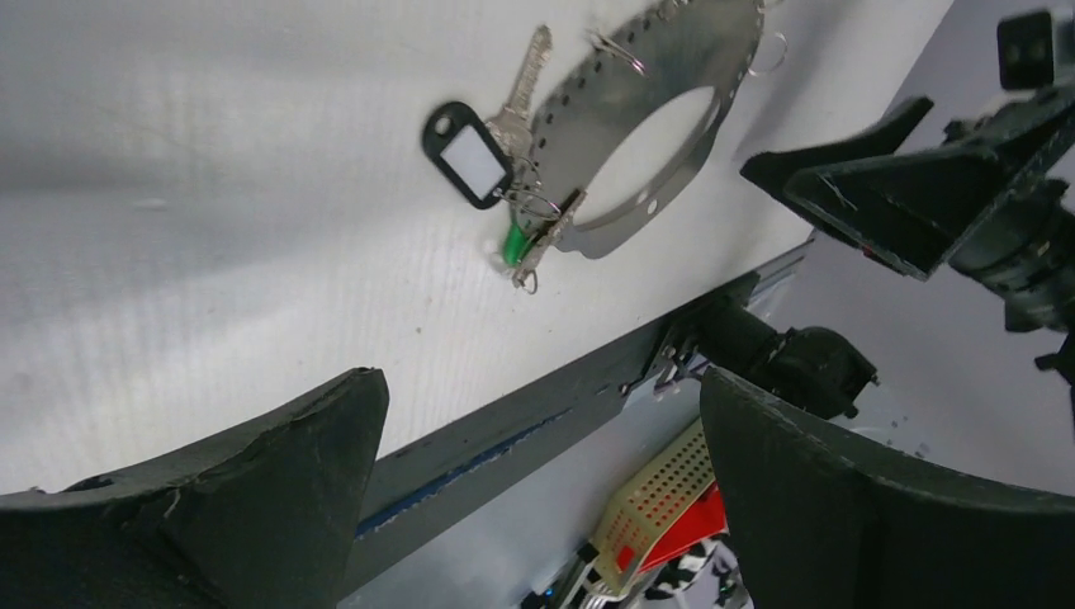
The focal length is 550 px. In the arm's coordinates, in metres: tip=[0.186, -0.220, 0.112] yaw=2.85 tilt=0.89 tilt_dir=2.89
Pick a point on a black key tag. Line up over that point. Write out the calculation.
Black key tag: at (464, 152)
Where the gripper would land: (357, 254)
Error right in the image ≈ 0.047 m
Error up in the image ≈ 0.016 m
Image right, in the arm's axes = (cos(yaw), sin(yaw)) = (cos(2.85), sin(2.85)) = (-0.958, 0.287)
Image up, in the arm's axes = (-sin(yaw), cos(yaw)) = (-0.287, -0.958)
Move = error right * image right + error up * image up = 0.047 * (-0.958, 0.287) + 0.016 * (-0.287, -0.958) = (-0.050, -0.002) m
New position = tip + move = (0.186, -0.220) + (-0.050, -0.002) = (0.136, -0.222) m
Length of the move = sqrt((-0.050)^2 + (-0.002)^2) = 0.050 m
Lined up already (within 0.02 m)? 0.050 >= 0.02, so no
